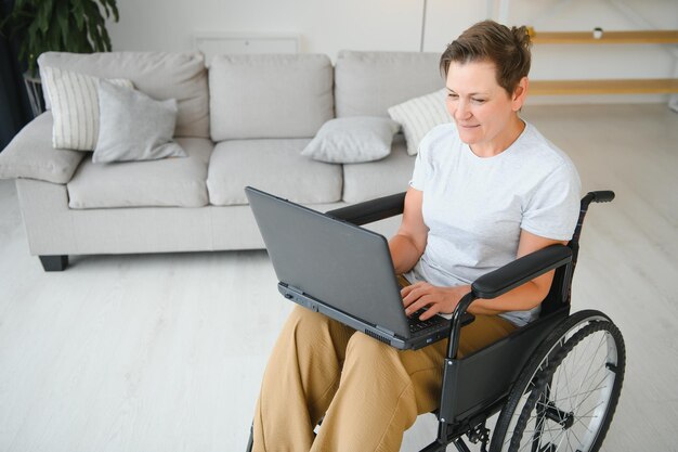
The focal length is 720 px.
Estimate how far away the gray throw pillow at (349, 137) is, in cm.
270.1
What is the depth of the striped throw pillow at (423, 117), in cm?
282.8
